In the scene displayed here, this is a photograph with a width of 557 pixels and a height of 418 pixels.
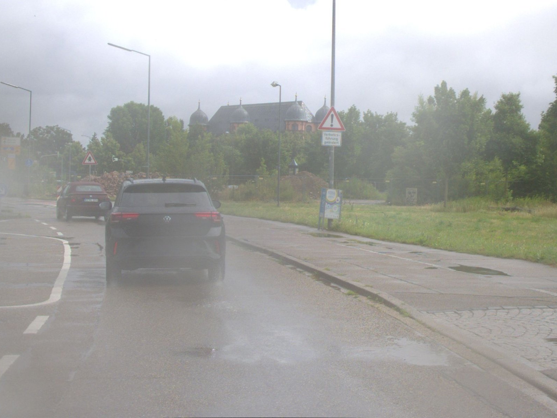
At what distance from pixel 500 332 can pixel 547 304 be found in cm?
220

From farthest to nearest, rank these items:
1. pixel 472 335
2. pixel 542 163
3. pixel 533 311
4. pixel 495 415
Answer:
pixel 542 163 → pixel 533 311 → pixel 472 335 → pixel 495 415

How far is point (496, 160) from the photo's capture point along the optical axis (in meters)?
74.2

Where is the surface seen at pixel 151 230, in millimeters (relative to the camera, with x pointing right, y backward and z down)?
(-1773, -16614, 296)

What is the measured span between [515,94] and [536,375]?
66987 millimetres

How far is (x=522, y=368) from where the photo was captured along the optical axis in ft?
31.5

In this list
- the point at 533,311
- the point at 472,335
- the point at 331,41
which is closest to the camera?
the point at 472,335

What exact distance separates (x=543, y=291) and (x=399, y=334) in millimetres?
3679

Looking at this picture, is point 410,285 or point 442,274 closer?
point 410,285

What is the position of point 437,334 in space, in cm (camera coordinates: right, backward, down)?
(159, -1194, 125)

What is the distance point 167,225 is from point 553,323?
616 cm

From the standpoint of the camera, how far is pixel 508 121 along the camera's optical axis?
73.9m

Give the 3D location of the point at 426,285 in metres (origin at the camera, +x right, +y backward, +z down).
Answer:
(1.98, -16.01, 1.02)

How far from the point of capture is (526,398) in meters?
8.33

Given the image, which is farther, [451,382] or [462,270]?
[462,270]

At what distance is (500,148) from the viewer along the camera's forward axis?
242 ft

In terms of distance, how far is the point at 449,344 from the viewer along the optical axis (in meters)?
11.2

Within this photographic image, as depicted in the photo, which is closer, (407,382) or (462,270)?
(407,382)

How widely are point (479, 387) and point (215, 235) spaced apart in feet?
27.3

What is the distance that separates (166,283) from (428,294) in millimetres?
3849

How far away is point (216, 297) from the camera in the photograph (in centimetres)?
1664

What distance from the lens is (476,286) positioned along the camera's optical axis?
15742mm

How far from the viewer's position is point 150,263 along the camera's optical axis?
16.7 m
